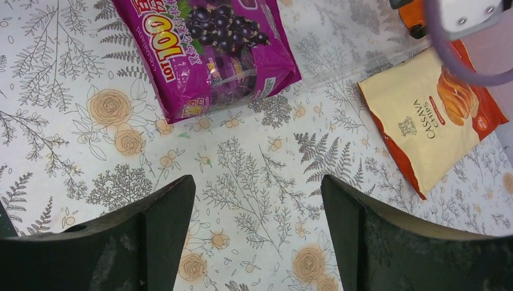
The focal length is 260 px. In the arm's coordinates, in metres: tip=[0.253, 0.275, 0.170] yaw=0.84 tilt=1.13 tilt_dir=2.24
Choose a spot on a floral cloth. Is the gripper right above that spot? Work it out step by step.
Floral cloth: at (93, 148)
Going straight down, the gripper lands at: (210, 195)
Error right in the picture ≈ -0.121 m
Error up in the picture ≈ 0.043 m
Picture right, in the arm's axes = (cos(yaw), sin(yaw)) = (cos(0.84), sin(0.84)) = (0.667, 0.745)
Picture up, in the arm's axes = (-sin(yaw), cos(yaw)) = (-0.745, 0.667)
Move = error right × picture right + error up × picture up = -0.121 × (0.667, 0.745) + 0.043 × (-0.745, 0.667) = (-0.113, -0.061) m
Target = tip + move = (0.253, 0.275) + (-0.113, -0.061) = (0.140, 0.214) m
Length of the move = √((-0.113)² + (-0.061)²) = 0.128 m
Lined up (within 0.02 m)? 0.128 ≥ 0.02, so no
